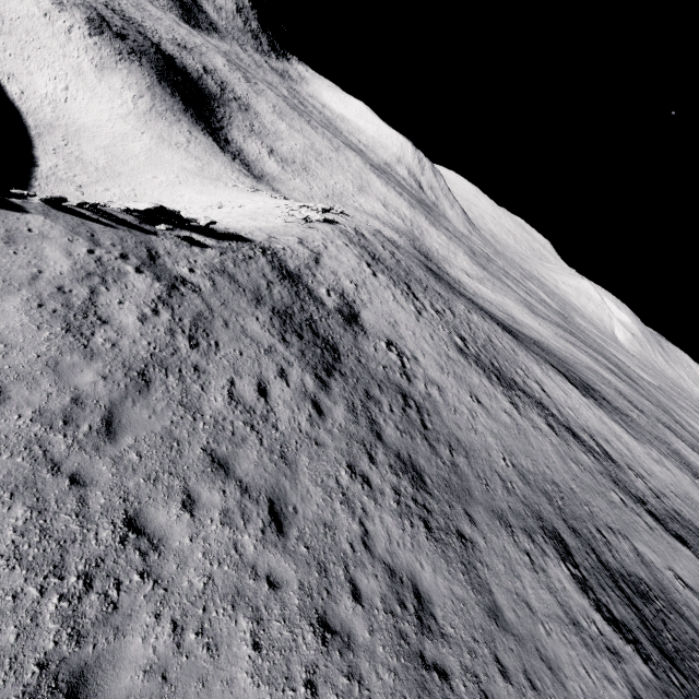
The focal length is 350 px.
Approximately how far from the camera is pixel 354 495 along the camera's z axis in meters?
9.84

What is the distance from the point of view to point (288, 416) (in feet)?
35.0

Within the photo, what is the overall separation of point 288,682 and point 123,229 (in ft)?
51.8

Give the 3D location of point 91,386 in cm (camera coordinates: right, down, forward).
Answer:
(-581, 82, 786)

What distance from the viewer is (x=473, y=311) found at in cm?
3894

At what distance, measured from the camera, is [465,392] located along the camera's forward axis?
66.0 feet

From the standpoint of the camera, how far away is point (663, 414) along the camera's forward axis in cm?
7062

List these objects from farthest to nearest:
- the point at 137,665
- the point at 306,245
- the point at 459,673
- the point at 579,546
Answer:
the point at 306,245 → the point at 579,546 → the point at 459,673 → the point at 137,665

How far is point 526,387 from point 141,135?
7233cm

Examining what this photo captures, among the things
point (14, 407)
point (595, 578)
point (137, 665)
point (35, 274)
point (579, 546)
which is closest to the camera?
point (137, 665)

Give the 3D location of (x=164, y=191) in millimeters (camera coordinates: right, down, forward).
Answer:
(-27709, -23622, 52312)

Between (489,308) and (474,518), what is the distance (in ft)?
225

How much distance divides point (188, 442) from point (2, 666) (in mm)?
4219

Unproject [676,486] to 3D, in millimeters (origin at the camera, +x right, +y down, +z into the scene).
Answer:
(29818, 12495, 31859)

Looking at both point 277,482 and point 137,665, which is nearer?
point 137,665

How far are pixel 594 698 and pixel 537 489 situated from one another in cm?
791

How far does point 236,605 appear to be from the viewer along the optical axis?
6270 mm

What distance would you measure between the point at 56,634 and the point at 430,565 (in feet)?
26.3

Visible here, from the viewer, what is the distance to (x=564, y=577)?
12.2 metres

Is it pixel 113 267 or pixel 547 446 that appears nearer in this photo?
pixel 113 267

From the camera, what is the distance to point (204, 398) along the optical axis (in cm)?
941

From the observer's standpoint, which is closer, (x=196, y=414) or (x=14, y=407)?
(x=14, y=407)

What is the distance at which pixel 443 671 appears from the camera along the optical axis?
7.45 meters
